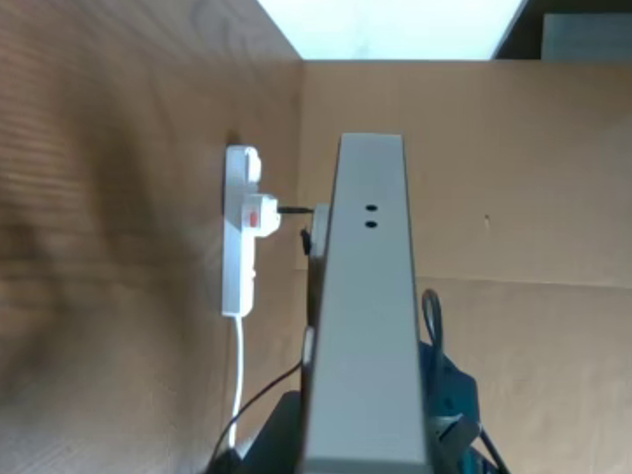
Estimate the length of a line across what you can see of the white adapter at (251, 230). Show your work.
Actual size ≈ 20.3 cm
Edges: (249, 312), (254, 149)
Apparent size = √((254 - 249)² + (312 - 149)²) = 163 px
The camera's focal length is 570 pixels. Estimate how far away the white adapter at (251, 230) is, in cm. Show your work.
Depth = focal length × actual size / apparent size = 570 × 20.3 / 163 = 71.0 cm
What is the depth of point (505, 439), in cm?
104.8
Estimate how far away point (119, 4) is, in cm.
42.1
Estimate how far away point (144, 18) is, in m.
0.46
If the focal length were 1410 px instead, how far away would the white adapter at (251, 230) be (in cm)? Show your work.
Depth = focal length × actual size / apparent size = 1410 × 20.3 / 163 = 175.6 cm
